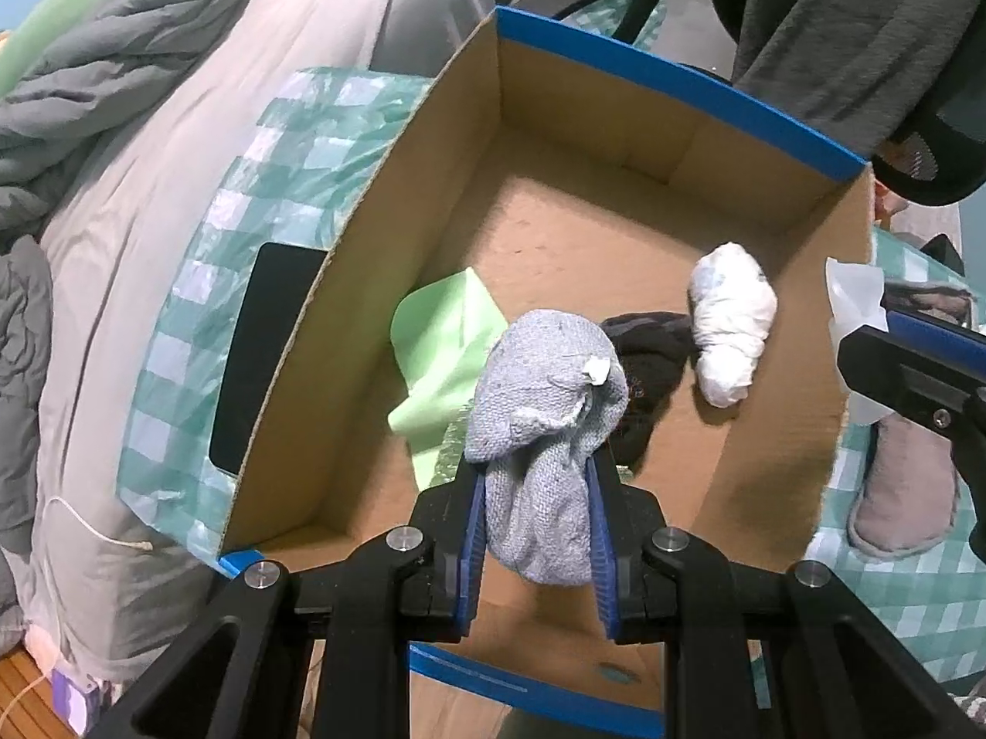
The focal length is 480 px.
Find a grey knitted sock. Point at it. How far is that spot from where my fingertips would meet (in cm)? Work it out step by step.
Where the fingertips would meet: pixel (532, 450), depth ≈ 13.1 cm
Grey knitted sock: pixel (550, 392), depth ≈ 9.7 cm
Forward = object depth - fingertip depth = 9.7 - 13.1 = -3.4 cm
Right of the fingertips ≈ 0.4 cm
Down from the fingertips ≈ -2.1 cm
Straight-line distance = √(forward² + right² + down²) = √((-3.4)² + 0.4² + (-2.1)²) = 4.0 cm
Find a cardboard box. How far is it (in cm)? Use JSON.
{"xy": [563, 162], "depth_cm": 31.2}
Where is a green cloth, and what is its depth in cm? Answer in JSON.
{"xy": [447, 326], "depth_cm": 27.6}
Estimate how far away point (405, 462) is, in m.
0.268
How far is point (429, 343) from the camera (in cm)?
27.6
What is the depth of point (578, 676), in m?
0.187
